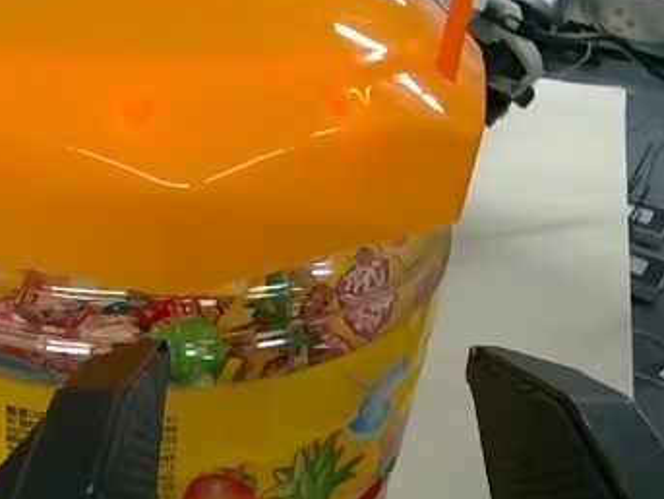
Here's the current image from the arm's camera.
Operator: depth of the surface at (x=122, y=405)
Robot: Approx. 3.2 inches
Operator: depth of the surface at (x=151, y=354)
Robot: Approx. 4.0 inches
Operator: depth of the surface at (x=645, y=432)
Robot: Approx. 2.9 inches
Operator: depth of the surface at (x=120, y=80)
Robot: Approx. 3.8 inches
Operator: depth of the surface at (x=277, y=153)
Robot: Approx. 3.8 inches
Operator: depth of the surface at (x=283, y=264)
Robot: Approx. 4.2 inches
